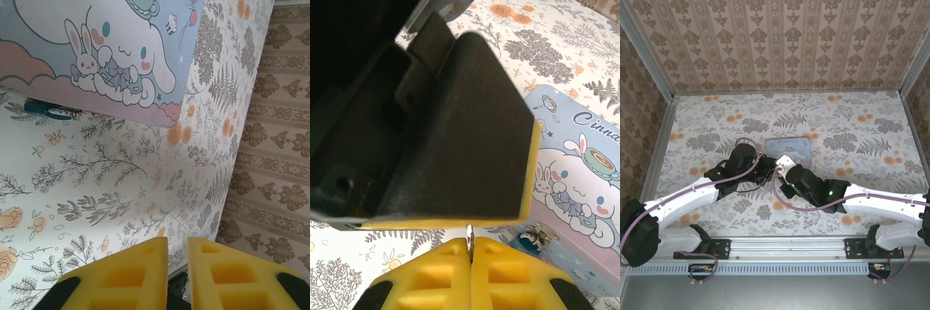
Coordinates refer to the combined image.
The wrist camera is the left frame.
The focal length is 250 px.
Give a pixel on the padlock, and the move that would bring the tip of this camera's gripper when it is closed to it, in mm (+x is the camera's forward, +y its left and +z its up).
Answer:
[46, 110], offset (85, 84, 65)

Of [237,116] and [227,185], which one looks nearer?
[237,116]

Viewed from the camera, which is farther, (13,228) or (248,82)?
(248,82)

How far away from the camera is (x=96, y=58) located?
14.1cm

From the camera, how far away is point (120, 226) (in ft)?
1.038

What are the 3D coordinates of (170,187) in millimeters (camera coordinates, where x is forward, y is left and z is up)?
(398, -24, -52)

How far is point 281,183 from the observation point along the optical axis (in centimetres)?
63.4

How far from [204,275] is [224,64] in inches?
18.38

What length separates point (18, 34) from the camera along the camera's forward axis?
0.354 feet

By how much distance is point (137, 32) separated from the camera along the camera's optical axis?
0.161m

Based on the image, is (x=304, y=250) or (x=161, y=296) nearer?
(x=161, y=296)

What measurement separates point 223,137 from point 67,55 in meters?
0.462

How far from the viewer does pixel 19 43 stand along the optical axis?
0.356 ft

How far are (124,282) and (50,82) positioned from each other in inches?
3.80

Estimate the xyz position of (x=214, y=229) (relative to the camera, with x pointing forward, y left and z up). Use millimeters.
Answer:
(647, -157, -195)

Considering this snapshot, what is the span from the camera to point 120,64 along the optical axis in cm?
15.6

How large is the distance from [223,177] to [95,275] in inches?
22.48

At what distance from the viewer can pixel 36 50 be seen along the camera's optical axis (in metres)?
0.115
